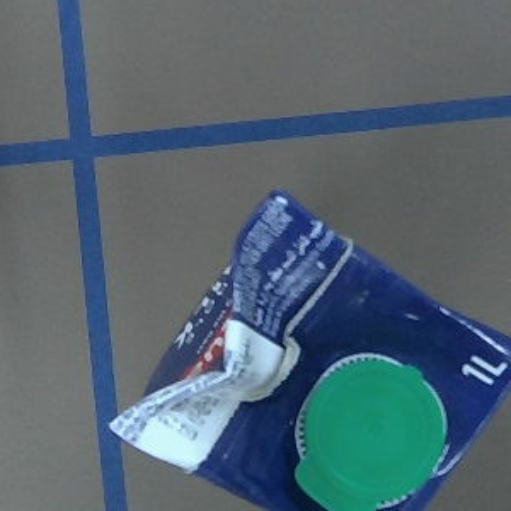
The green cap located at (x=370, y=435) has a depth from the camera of 17.1 centimeters.
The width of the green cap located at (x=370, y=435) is 3.6 centimeters.
